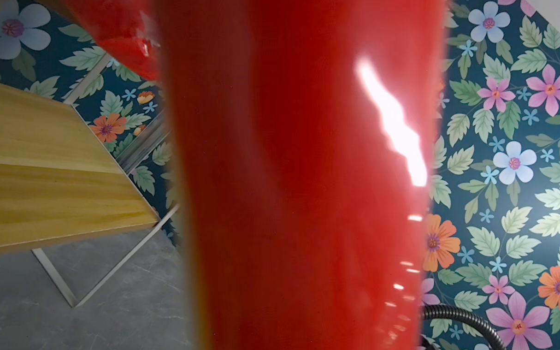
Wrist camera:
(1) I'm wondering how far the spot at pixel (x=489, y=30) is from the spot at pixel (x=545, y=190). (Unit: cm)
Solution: 35.3
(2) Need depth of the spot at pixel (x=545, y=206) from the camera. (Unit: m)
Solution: 0.593
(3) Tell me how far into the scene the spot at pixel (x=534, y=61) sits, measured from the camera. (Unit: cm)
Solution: 61.6
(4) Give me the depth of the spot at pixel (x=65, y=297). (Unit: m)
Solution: 0.445
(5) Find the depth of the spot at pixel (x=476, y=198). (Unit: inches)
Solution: 24.9
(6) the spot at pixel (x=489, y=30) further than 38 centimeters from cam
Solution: Yes
